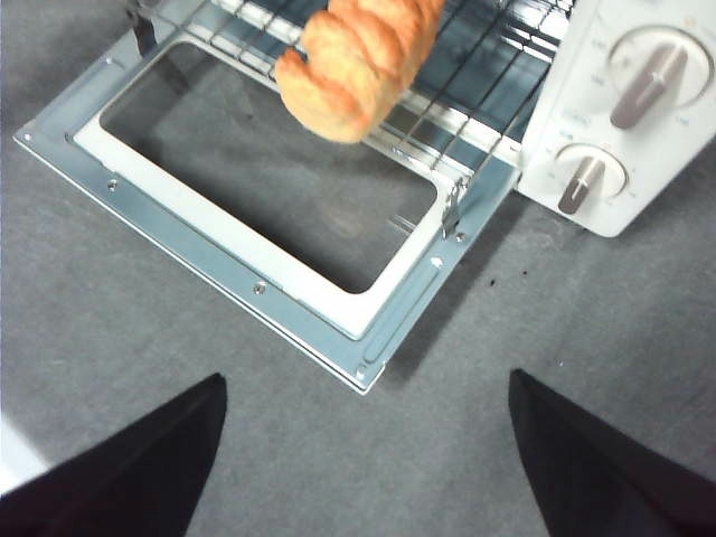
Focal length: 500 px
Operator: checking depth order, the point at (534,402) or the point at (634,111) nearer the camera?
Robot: the point at (534,402)
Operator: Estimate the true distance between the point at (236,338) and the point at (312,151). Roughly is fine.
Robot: 143 millimetres
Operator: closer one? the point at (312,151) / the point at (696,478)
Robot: the point at (696,478)
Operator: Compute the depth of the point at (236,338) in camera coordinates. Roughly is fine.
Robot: 322 millimetres
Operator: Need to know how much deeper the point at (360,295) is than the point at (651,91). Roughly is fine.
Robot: 101 millimetres
